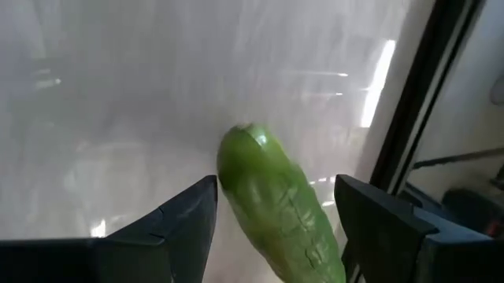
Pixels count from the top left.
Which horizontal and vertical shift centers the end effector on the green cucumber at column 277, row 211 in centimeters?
0.1 to the left, 1.3 down

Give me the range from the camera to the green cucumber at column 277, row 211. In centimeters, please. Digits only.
11.3

